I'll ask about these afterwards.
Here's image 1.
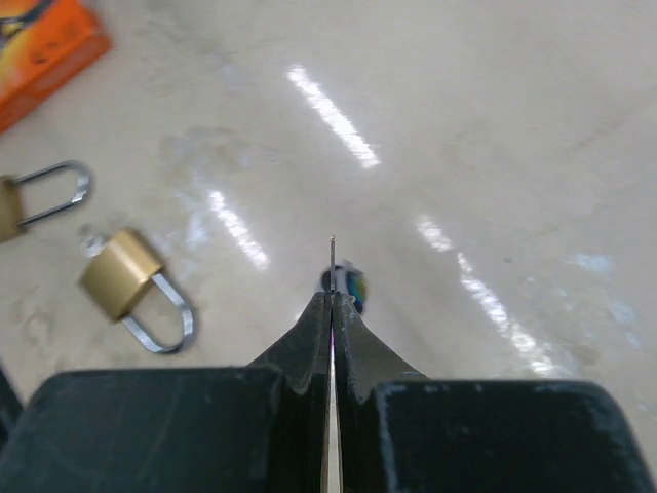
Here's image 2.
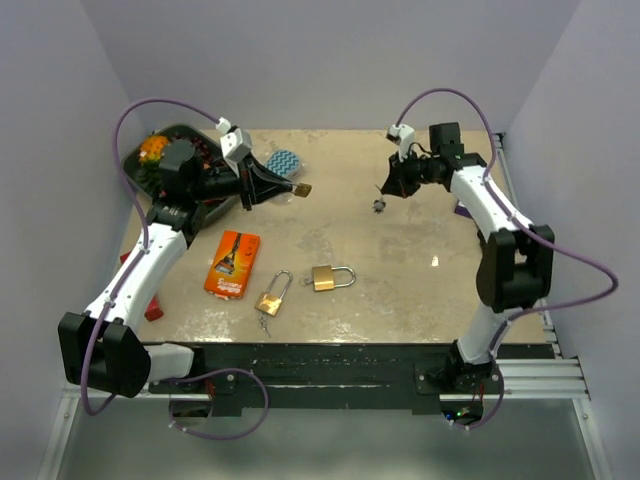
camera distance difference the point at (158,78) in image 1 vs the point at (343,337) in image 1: 25.0 centimeters
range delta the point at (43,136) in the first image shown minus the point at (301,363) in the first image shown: 29.3 centimeters
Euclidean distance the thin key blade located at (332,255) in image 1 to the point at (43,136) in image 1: 30.4 centimeters
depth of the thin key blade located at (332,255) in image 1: 30.2 centimeters
